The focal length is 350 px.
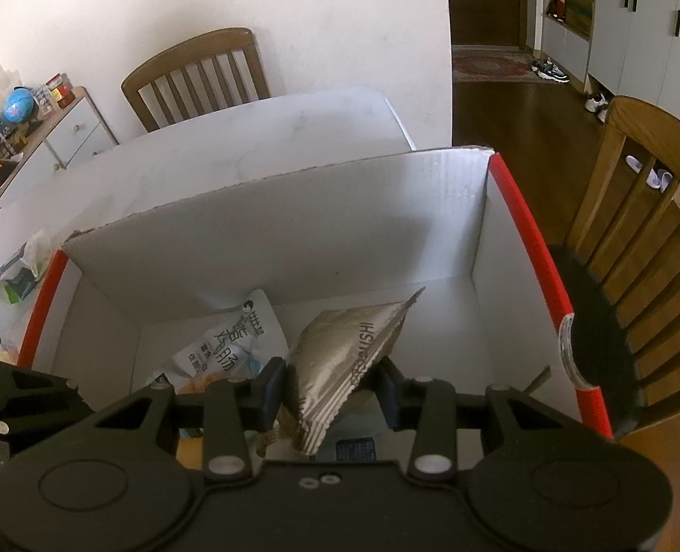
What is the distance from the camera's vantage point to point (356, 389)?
108 millimetres

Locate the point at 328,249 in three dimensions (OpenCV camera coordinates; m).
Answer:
(-0.007, -0.016, 0.203)

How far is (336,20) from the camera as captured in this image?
846mm

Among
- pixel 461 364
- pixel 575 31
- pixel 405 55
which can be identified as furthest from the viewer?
pixel 575 31

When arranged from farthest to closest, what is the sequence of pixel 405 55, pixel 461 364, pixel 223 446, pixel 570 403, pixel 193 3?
pixel 405 55, pixel 193 3, pixel 461 364, pixel 570 403, pixel 223 446

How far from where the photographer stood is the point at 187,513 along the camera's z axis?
0.042 metres

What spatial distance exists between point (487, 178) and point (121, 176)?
47.2cm

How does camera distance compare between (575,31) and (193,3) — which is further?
(575,31)

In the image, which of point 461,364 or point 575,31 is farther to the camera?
point 575,31

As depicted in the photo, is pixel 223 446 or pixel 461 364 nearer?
pixel 223 446

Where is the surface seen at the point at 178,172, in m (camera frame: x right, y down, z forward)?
(-0.195, -0.126, 0.383)

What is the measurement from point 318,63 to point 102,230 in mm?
1022

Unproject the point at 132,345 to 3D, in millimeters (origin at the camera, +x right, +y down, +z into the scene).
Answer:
(-161, 54, 237)

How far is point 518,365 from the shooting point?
0.486ft

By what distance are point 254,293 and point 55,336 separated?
0.138 meters

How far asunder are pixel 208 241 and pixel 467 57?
258.2 cm

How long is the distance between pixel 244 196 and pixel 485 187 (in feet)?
0.405

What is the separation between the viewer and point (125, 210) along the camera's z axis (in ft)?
1.194

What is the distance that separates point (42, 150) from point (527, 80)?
2564mm

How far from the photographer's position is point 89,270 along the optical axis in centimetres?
19.7

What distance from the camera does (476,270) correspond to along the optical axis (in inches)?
8.38

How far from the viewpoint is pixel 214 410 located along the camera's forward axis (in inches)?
2.86

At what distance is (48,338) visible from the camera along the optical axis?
0.154 m
